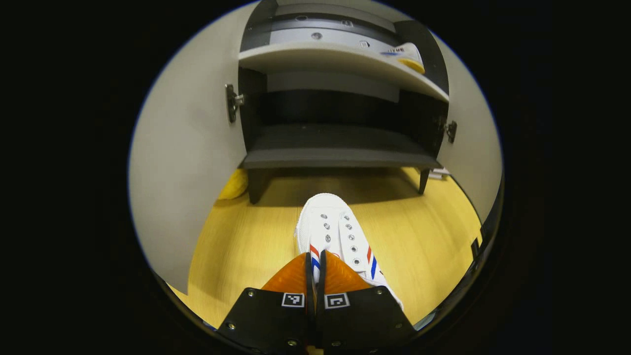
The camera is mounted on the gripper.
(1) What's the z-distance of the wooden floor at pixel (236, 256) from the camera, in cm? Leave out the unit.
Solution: 22.1
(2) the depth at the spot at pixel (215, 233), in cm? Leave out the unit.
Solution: 25.6
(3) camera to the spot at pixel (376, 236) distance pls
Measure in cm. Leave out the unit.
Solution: 26.1
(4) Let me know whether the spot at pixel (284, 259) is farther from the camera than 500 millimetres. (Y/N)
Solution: N
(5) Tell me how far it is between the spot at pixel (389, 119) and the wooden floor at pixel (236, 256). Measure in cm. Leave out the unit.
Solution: 59.0
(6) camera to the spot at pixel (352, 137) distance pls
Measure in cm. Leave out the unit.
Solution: 32.8
